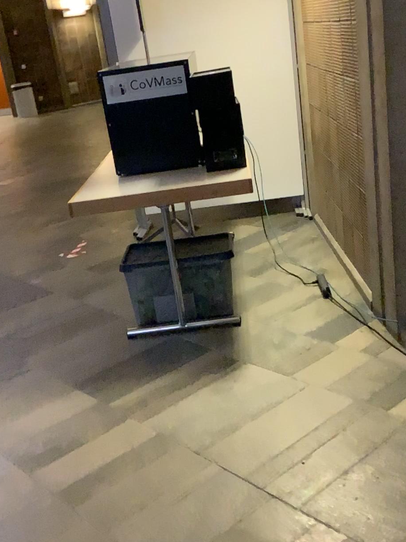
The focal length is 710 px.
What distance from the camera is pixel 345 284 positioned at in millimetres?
3791

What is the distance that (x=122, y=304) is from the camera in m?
3.97

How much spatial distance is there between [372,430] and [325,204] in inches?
89.4

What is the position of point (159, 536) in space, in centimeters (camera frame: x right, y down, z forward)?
(-13, 79, 209)

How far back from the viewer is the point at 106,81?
11.6ft

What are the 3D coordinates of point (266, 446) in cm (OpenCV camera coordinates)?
(22, 61, 245)

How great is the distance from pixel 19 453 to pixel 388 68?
6.67 ft

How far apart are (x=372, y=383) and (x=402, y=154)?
36.5 inches

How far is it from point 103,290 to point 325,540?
2.53 meters

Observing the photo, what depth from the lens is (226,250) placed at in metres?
3.61

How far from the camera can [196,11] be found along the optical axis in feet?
15.9

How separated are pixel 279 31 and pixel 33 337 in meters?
2.73

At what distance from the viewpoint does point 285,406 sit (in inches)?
106

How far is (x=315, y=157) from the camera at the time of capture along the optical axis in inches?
176

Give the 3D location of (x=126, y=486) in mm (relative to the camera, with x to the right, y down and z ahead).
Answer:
(-255, 720, 2346)

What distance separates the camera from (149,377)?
10.1ft

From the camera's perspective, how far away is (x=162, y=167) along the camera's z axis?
3.55m
